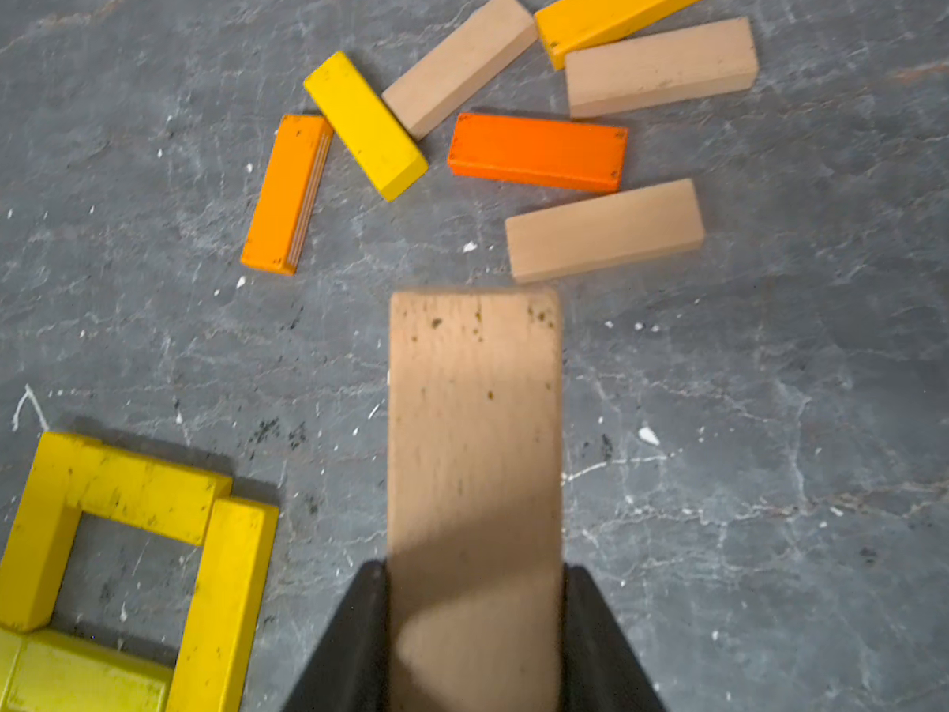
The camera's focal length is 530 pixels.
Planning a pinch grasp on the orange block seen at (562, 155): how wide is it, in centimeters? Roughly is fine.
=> 3
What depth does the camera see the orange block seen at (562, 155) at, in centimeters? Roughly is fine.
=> 26
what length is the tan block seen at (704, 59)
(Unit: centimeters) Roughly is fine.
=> 9
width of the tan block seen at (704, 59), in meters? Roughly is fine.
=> 0.03
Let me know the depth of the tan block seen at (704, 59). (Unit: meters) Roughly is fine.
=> 0.26
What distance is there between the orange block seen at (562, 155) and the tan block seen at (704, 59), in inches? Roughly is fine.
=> 3
